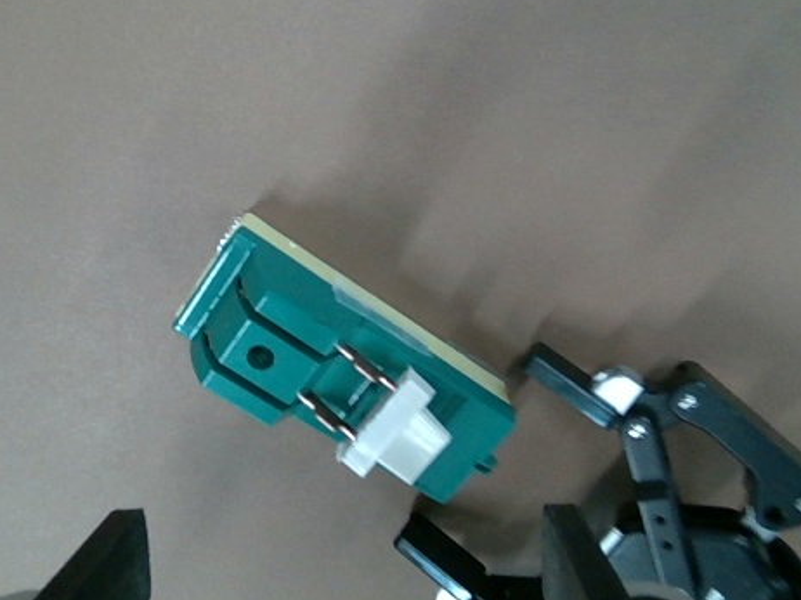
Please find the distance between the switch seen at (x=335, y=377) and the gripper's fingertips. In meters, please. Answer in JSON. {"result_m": 0.067}
